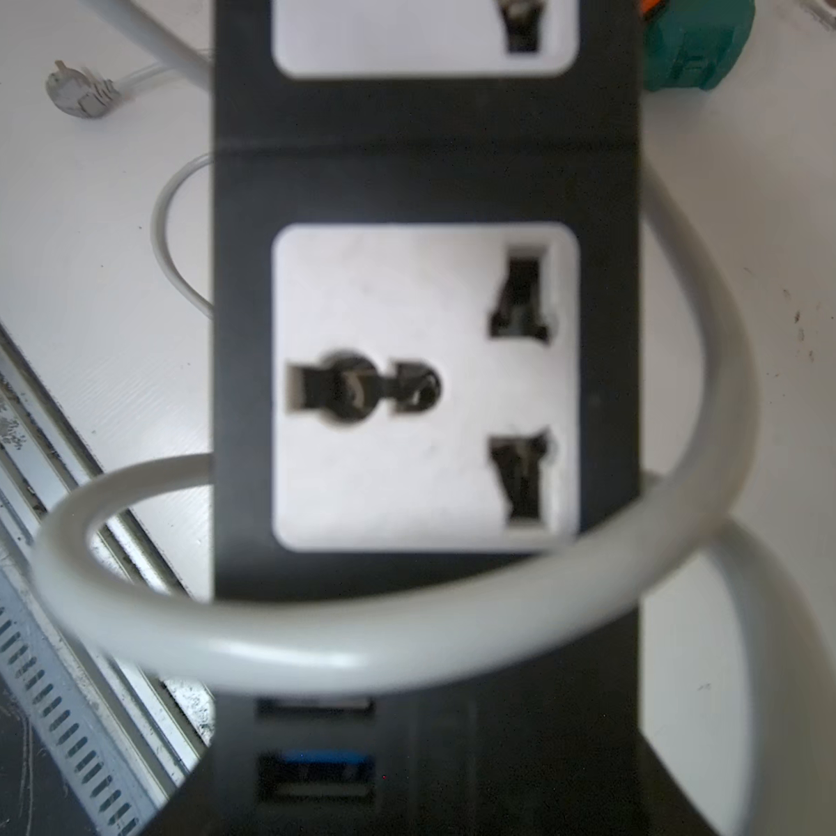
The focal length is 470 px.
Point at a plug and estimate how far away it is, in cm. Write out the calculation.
Pixel: (425, 318)
Edges: (274, 386), (578, 386)
Apparent size = 578 - 274 = 304 px
Actual size ≈ 3.7 cm
Depth = focal length · actual size / apparent size = 470 · 3.7 / 304 = 5.7 cm
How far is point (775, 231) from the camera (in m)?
0.386
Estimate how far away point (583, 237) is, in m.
0.057
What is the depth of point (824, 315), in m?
0.373
